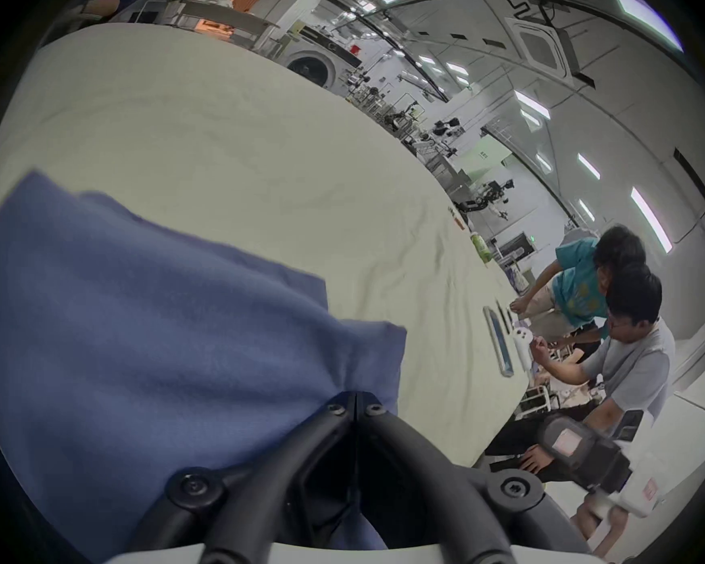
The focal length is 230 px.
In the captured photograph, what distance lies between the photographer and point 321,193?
233 mm

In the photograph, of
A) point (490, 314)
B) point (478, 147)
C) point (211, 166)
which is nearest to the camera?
point (211, 166)

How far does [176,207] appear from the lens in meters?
0.113

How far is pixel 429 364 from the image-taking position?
212 mm

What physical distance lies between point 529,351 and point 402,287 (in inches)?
22.79

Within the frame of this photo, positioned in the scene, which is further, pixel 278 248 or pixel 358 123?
pixel 358 123

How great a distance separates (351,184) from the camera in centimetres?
29.9

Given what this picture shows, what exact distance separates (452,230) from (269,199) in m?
0.595

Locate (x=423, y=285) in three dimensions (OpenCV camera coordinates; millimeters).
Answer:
(92, 4, 287)

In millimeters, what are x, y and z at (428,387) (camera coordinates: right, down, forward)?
(72, 100, 195)

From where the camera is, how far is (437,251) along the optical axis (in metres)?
0.402

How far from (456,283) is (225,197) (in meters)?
0.380

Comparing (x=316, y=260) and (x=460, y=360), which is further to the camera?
(x=460, y=360)

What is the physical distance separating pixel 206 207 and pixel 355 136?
1.516 ft

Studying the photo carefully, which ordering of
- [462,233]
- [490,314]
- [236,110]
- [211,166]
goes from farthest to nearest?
[462,233], [490,314], [236,110], [211,166]

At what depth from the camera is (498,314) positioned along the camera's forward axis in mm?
529

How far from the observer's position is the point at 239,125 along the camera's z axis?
199mm

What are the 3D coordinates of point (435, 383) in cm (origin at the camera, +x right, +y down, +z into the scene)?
(8.3, 10.1, 20.4)

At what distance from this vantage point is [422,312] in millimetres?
251

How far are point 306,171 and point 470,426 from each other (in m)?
0.352

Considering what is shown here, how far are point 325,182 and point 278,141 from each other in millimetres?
77

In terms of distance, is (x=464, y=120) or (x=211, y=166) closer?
(x=211, y=166)

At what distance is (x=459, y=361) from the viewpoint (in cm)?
25.8
